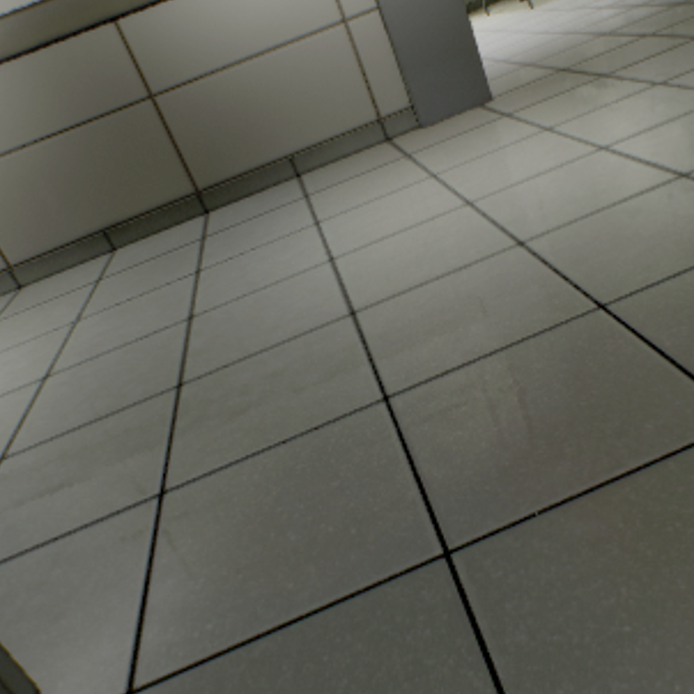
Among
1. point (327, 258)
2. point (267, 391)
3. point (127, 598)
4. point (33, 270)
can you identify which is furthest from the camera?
point (33, 270)

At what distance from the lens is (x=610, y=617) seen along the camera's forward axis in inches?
35.1

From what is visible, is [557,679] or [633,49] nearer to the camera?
[557,679]

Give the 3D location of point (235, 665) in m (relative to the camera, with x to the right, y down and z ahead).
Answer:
(-0.15, 0.45, 1.08)

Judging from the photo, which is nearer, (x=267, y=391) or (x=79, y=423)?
(x=267, y=391)

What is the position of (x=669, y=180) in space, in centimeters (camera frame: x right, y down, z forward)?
(91, -47, 197)

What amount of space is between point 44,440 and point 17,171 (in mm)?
2089

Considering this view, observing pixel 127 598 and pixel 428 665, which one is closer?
pixel 428 665

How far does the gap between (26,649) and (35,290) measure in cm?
269

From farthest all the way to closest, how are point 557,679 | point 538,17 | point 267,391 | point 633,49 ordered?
point 538,17
point 633,49
point 267,391
point 557,679

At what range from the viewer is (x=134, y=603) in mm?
1293

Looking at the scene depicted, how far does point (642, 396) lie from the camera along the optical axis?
1.22 metres

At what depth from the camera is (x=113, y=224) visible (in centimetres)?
381

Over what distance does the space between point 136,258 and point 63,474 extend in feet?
6.10

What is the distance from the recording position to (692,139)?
218 centimetres

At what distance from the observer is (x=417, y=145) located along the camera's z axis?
11.3 feet

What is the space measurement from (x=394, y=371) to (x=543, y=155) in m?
1.37

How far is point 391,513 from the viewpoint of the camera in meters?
1.23

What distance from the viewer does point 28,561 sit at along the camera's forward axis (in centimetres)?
154

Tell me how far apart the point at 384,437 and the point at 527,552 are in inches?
17.6

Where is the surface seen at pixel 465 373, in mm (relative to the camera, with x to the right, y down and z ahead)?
(251, 53, 1513)

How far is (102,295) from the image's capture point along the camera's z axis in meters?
3.16

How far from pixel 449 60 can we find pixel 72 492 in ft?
9.21
